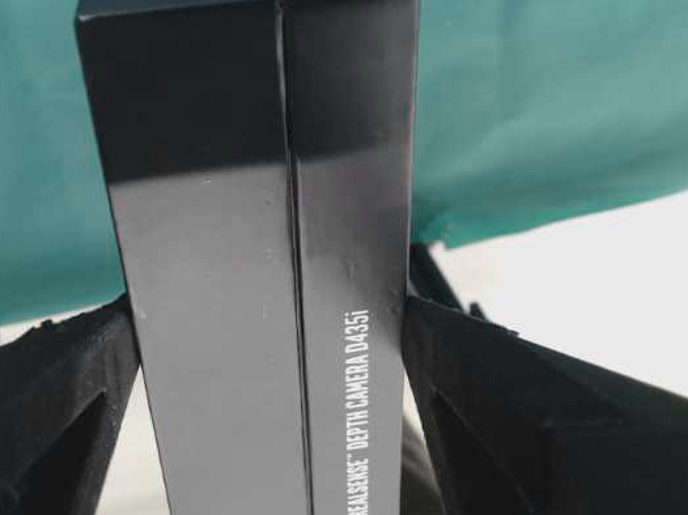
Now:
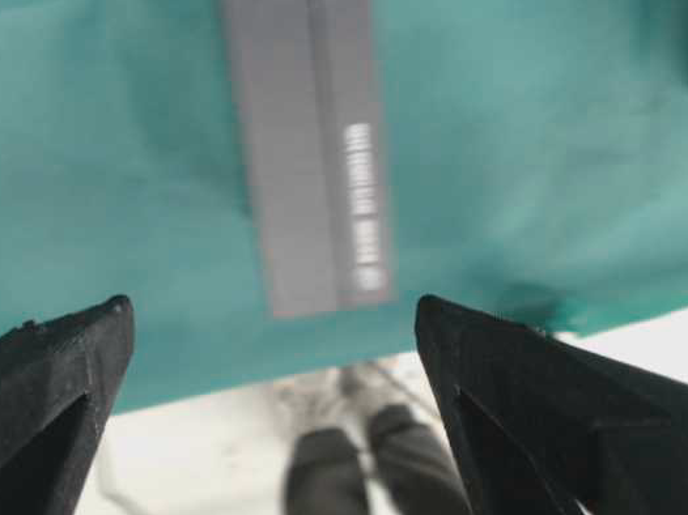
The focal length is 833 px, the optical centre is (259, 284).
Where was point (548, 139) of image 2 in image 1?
hidden
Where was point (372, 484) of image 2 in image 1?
hidden
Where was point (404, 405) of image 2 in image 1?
hidden
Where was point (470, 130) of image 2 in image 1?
hidden
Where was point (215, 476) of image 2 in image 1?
hidden
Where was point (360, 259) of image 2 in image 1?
hidden
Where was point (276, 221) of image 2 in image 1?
hidden
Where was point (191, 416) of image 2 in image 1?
hidden
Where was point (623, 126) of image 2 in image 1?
[479, 44]
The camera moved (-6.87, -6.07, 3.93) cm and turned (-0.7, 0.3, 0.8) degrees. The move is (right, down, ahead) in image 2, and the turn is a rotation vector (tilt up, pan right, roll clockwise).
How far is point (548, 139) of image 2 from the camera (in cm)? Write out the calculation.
Same point in image 1: hidden, so can't triangulate
Estimated depth ≈ 42.5 cm
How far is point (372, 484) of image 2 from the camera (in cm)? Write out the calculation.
Same point in image 1: hidden, so can't triangulate
Estimated depth ≈ 123.6 cm
